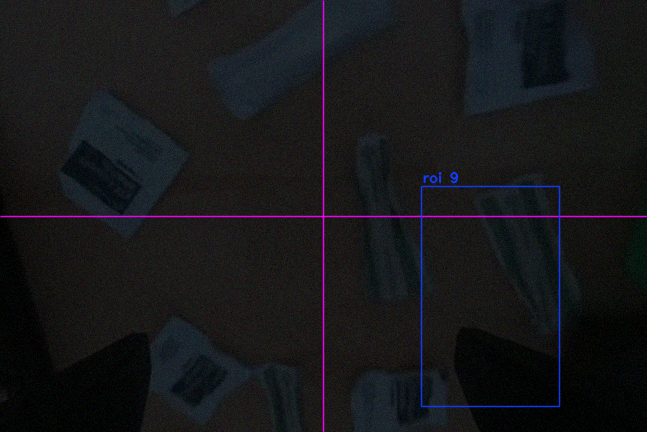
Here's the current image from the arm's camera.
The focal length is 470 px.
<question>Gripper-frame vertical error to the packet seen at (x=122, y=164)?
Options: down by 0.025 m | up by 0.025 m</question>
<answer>up by 0.025 m</answer>
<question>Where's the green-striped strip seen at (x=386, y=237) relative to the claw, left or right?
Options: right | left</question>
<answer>right</answer>
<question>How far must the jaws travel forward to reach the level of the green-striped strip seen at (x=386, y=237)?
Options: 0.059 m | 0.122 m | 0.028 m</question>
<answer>0.122 m</answer>
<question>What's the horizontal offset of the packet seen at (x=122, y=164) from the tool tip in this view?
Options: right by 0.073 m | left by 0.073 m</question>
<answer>left by 0.073 m</answer>
